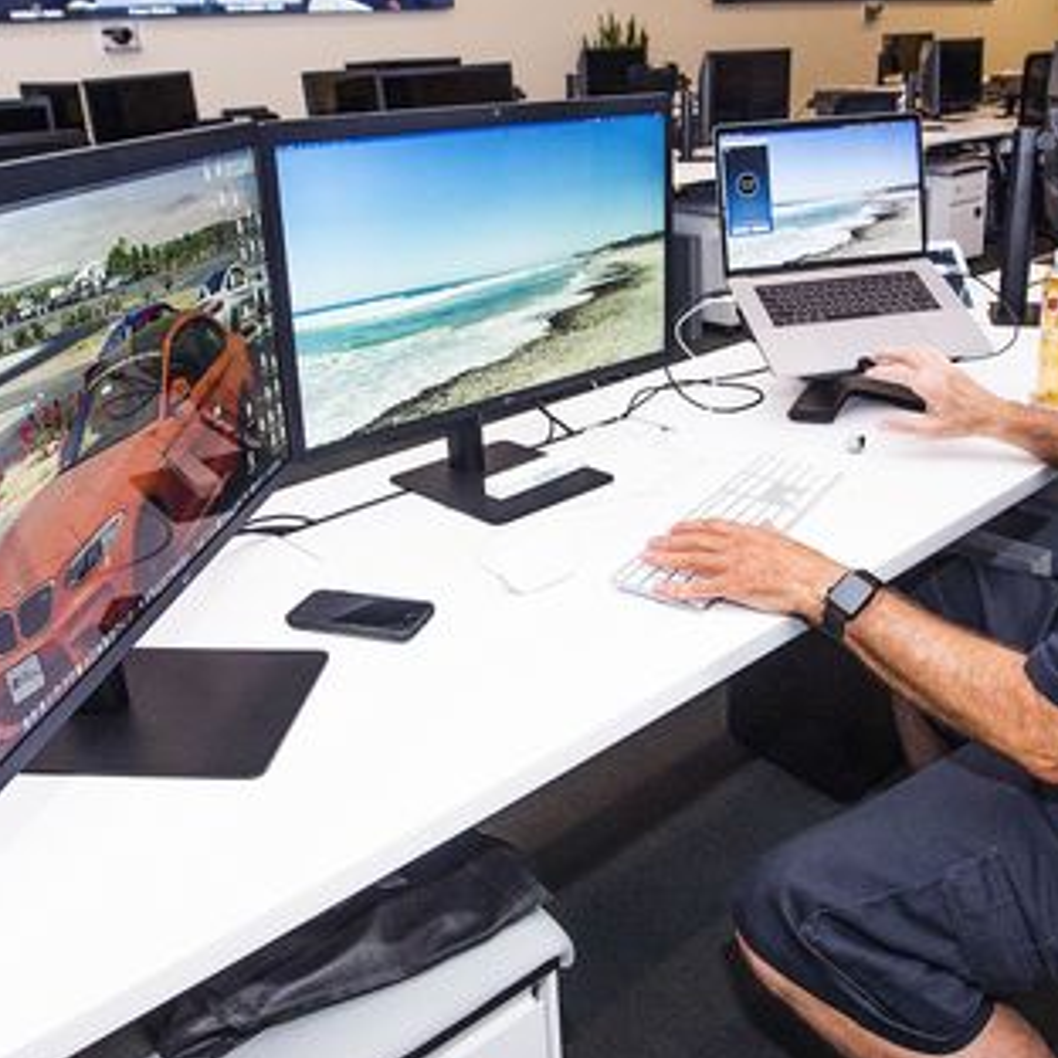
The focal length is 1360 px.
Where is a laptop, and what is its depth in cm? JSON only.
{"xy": [832, 242], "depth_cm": 204.4}
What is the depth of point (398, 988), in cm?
106.5
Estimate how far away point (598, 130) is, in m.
1.58
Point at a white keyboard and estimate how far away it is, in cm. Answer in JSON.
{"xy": [744, 503], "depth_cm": 153.5}
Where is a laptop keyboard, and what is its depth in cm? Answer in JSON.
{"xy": [846, 300], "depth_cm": 198.2}
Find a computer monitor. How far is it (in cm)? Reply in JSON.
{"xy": [72, 442], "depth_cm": 97.9}
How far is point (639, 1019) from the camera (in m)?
1.71
